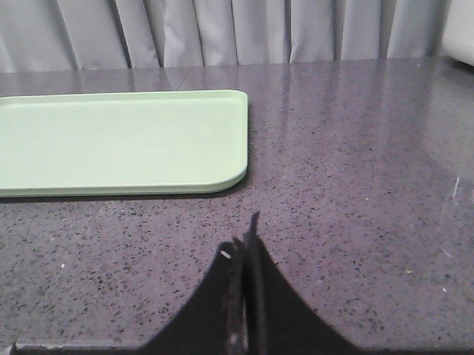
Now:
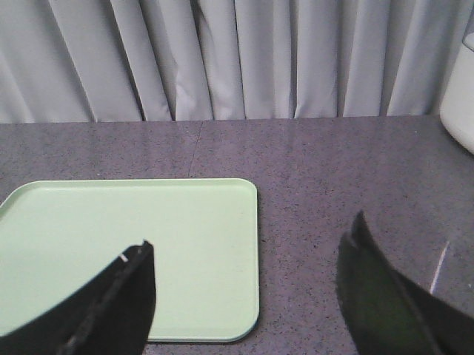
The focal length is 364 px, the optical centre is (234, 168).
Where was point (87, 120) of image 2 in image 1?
[70, 68]
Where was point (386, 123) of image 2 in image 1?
[386, 61]
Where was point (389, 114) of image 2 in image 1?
[389, 56]
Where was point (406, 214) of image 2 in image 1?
[415, 109]
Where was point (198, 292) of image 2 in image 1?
[177, 163]
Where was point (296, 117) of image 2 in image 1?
[291, 61]
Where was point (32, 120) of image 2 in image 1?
[14, 70]
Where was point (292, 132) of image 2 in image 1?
[287, 69]
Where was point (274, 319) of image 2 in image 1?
[265, 180]
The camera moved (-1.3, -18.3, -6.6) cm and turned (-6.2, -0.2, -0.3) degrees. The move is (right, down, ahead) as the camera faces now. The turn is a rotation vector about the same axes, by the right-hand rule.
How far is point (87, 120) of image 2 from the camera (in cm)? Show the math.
Same point in image 1: (70, 68)
Lens distortion: small
With the camera's turn undone = (70, 68) rotated by (6.2, 0.2, 0.3) degrees = (66, 23)
Shift in y = 23 − 120 = -97 px
Pixels from centre = 23 − 168 = -145 px
Depth = (focal length × move down − pixels from centre × move ahead) / shift = (364 × (-18.3) − (-145) × (-6.6)) / (-97) = (-6661.2 − 957) / (-97) = -7618.2 / (-97) = 78.5 cm
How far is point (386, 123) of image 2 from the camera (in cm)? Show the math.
Same point in image 1: (386, 61)
Lens distortion: small
With the camera's turn undone = (386, 61) rotated by (6.2, 0.2, 0.3) degrees = (394, 17)
Shift in y = 17 − 123 = -106 px
Pixels from centre = 17 − 168 = -151 px
Depth = (focal length × move down − pixels from centre × move ahead) / shift = (364 × (-18.3) − (-151) × (-6.6)) / (-106) = (-6661.2 − 996.6) / (-106) = -7657.8 / (-106) = 72.2 cm
